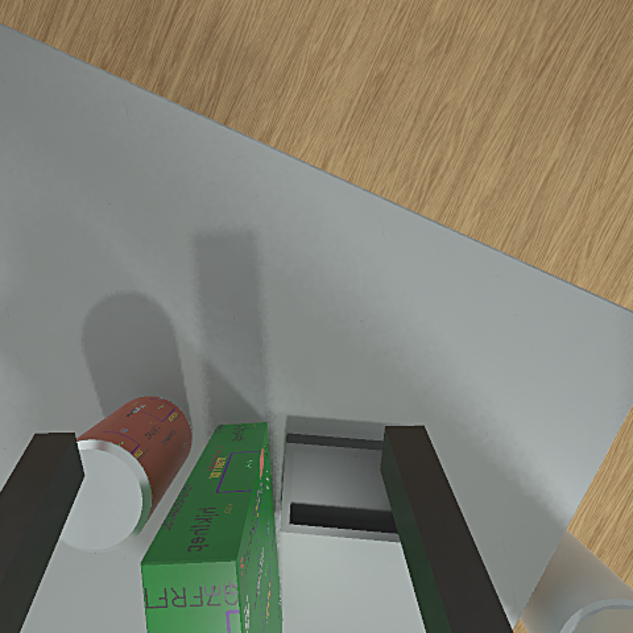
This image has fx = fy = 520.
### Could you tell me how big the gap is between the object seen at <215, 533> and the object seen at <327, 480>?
0.005 m.

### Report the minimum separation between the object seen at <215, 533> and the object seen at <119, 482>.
0.020 m.

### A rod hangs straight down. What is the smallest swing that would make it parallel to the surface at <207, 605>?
90°.

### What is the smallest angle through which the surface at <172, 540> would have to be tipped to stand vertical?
0°.

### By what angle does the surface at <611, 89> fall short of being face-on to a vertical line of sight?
0°.

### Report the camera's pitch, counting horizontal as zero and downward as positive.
86°.

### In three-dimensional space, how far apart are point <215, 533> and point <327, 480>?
0.189 m.

